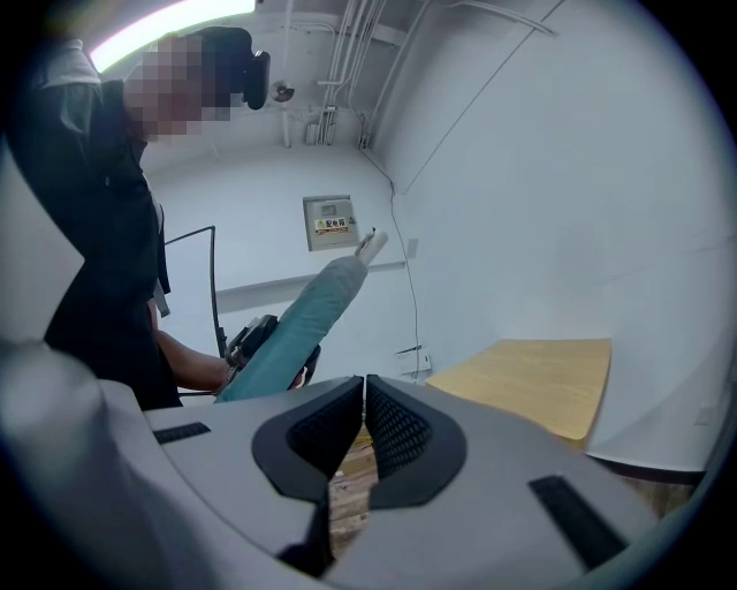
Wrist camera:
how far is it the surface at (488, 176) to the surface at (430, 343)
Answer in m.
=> Best guess: 1.376 m.
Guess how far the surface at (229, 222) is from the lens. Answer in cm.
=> I'd say 122.2 cm.
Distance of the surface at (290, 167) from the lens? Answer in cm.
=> The surface at (290, 167) sits about 142.9 cm away.
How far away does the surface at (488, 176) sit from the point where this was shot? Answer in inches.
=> It's about 29.6 in away.
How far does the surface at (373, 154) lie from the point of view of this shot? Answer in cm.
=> Around 169.4 cm.
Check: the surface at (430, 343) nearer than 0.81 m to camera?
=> no
